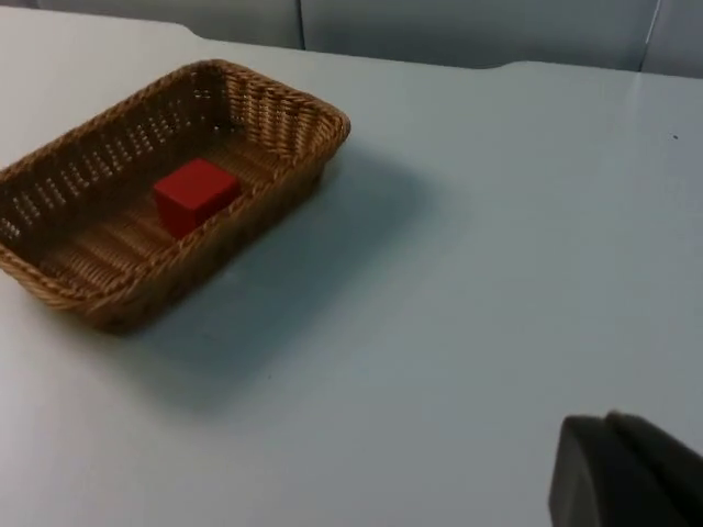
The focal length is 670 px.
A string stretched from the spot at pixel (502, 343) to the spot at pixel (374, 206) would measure 18 cm.
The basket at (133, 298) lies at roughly 47 cm from the camera.
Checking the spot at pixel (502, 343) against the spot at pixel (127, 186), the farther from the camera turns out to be the spot at pixel (127, 186).
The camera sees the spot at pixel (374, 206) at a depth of 60 cm.
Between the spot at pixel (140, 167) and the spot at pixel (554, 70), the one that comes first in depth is the spot at pixel (140, 167).
